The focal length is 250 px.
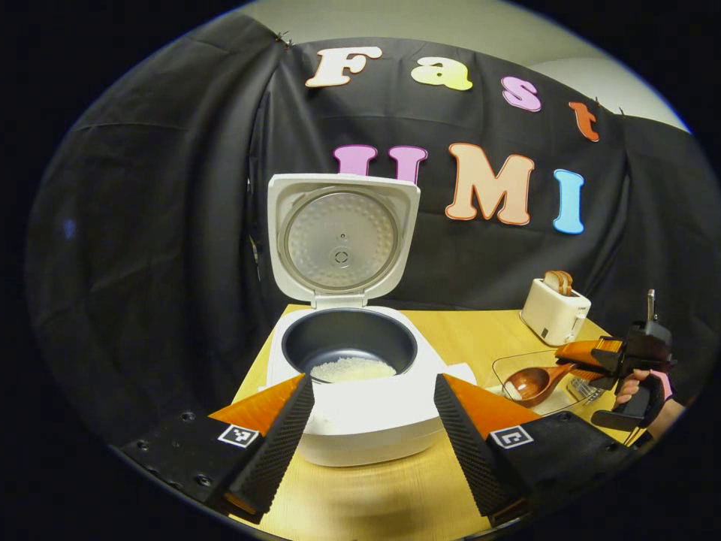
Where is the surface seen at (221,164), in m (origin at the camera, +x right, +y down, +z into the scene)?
(-0.415, -0.351, 0.555)

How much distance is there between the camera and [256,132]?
619 millimetres

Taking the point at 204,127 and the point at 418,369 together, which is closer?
the point at 418,369

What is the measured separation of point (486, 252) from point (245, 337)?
35.31 inches

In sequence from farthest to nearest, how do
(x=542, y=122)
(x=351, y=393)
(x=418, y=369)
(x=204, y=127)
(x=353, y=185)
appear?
(x=542, y=122), (x=204, y=127), (x=353, y=185), (x=418, y=369), (x=351, y=393)

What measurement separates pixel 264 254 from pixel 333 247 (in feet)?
1.51

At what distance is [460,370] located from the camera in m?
0.23

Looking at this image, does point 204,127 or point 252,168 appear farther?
point 252,168

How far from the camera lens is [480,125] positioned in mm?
586

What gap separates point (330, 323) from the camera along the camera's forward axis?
40.5 centimetres

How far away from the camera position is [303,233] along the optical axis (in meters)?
0.36

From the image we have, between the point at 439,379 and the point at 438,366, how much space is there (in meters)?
0.17

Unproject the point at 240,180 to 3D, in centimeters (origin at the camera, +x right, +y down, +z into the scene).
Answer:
(-37.6, -31.5, 63.2)

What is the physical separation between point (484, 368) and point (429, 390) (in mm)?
353

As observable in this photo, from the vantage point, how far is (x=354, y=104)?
625mm

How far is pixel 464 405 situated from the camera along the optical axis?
0.307 feet

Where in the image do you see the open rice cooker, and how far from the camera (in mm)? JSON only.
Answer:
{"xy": [347, 361], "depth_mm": 416}

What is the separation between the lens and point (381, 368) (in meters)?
0.40
